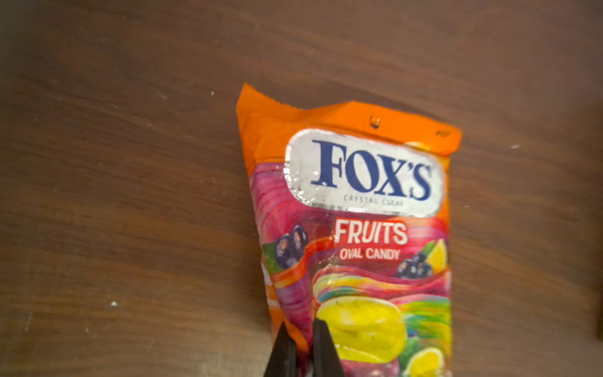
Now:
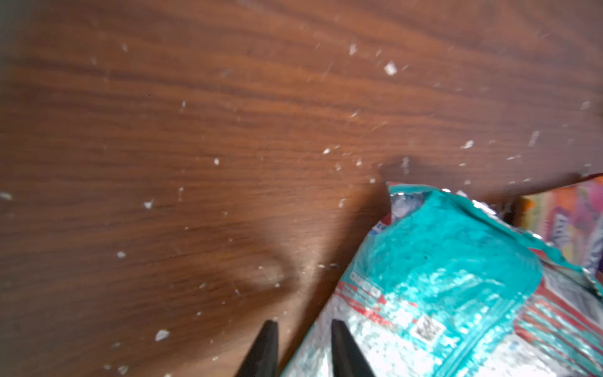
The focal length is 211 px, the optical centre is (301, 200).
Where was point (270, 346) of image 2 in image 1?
on the gripper
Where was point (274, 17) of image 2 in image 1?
out of view
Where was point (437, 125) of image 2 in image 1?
out of view
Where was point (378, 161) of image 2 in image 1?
out of view
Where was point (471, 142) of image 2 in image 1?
out of view
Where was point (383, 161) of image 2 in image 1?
out of view
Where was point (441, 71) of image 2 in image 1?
out of view
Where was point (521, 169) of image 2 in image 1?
out of view
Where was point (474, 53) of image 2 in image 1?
out of view
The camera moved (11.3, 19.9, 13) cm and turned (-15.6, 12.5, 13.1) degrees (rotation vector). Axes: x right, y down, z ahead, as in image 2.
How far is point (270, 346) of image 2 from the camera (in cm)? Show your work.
In image 1: it moves with the camera, so can't triangulate
Estimated depth: about 7.6 cm
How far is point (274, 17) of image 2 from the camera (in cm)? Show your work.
In image 1: out of view, so can't triangulate
Estimated depth: about 8.5 cm
